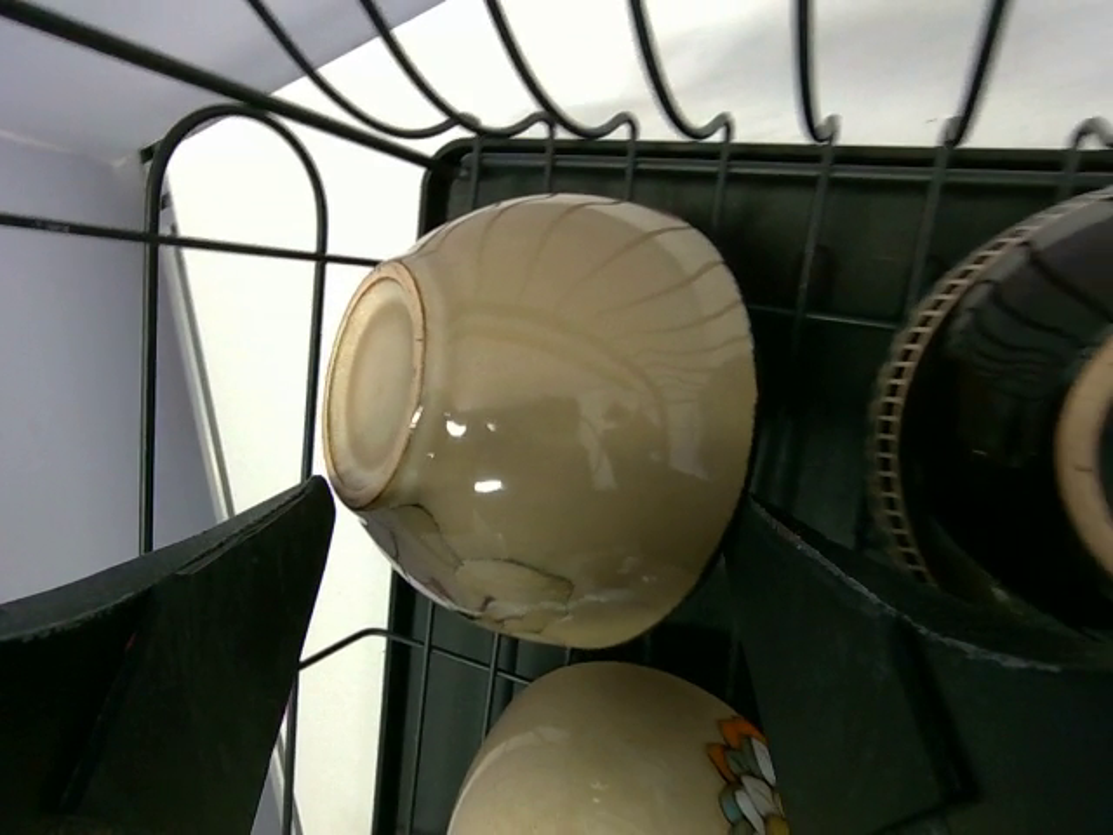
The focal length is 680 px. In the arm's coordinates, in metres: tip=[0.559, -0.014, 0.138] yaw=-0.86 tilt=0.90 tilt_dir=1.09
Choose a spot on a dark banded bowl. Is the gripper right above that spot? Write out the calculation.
Dark banded bowl: at (1009, 435)
Spot straight below the gripper: (527, 502)
Error right in the image: about 0.089 m
Error up in the image: about 0.019 m
Image right, in the arm's axes = (cos(yaw), sin(yaw)) = (cos(-0.86), sin(-0.86)) = (0.652, -0.758)
Image up, in the arm's axes = (-sin(yaw), cos(yaw)) = (0.758, 0.652)
Move = error right * image right + error up * image up = 0.089 * (0.652, -0.758) + 0.019 * (0.758, 0.652) = (0.072, -0.055) m
Target = tip + move = (0.559, -0.014) + (0.072, -0.055) = (0.631, -0.069) m
Distance to move = sqrt(0.072^2 + (-0.055)^2) = 0.091 m
Lined up (within 0.02 m)? 0.091 >= 0.02, so no
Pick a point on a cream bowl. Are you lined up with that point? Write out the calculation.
Cream bowl: at (557, 418)
Spot straight below the gripper: (527, 502)
Error right in the image: about 0.019 m
Error up in the image: about 0.021 m
Image right, in the arm's axes = (cos(yaw), sin(yaw)) = (cos(-0.86), sin(-0.86)) = (0.652, -0.758)
Image up, in the arm's axes = (-sin(yaw), cos(yaw)) = (0.758, 0.652)
Move = error right * image right + error up * image up = 0.019 * (0.652, -0.758) + 0.021 * (0.758, 0.652) = (0.028, -0.001) m
Target = tip + move = (0.559, -0.014) + (0.028, -0.001) = (0.587, -0.015) m
Distance to move = sqrt(0.028^2 + (-0.001)^2) = 0.028 m
Lined up (within 0.02 m)? 0.028 >= 0.02, so no
